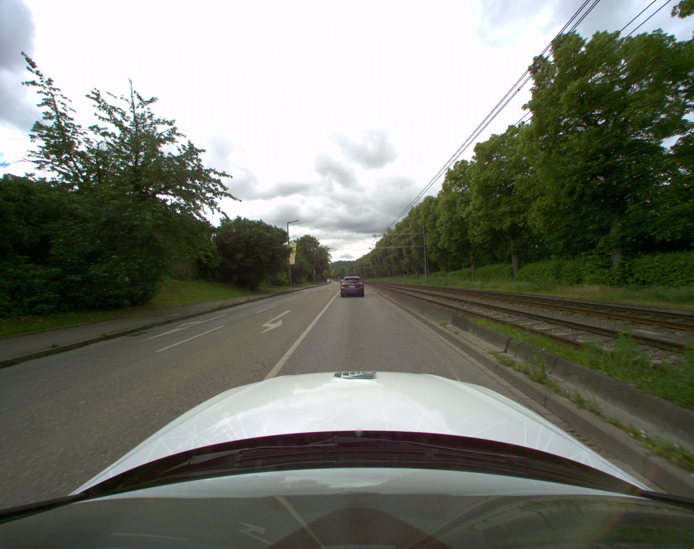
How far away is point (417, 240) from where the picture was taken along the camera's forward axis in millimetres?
44972

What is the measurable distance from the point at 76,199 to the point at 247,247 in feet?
53.2

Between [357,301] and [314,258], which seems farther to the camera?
[314,258]

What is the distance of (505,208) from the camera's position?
19908 mm

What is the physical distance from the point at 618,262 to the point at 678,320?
791 centimetres

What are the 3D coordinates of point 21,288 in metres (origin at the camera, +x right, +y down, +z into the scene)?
(-11.54, 0.52, 9.06)

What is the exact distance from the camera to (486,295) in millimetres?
16789

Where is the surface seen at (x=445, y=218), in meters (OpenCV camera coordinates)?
(10.27, -5.92, 28.37)

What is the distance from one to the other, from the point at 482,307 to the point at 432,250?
1281 inches

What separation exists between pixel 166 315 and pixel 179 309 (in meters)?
2.60

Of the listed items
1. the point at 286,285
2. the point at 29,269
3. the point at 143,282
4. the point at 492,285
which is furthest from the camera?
the point at 286,285

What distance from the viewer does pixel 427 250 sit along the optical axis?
42174mm

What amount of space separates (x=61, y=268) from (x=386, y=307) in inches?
564

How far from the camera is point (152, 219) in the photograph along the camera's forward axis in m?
10.0

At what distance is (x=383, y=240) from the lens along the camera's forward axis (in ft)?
256

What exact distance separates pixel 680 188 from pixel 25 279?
25351mm

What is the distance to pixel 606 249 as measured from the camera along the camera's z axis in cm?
1382

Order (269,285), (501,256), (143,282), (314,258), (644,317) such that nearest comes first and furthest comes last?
(644,317)
(143,282)
(501,256)
(269,285)
(314,258)

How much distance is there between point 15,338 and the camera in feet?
24.3

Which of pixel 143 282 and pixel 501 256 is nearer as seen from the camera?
pixel 143 282

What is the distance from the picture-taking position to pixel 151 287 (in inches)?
502

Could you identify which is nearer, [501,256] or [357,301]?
[357,301]

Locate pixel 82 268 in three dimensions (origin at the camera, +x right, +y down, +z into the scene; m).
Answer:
(-11.13, -0.17, 10.73)
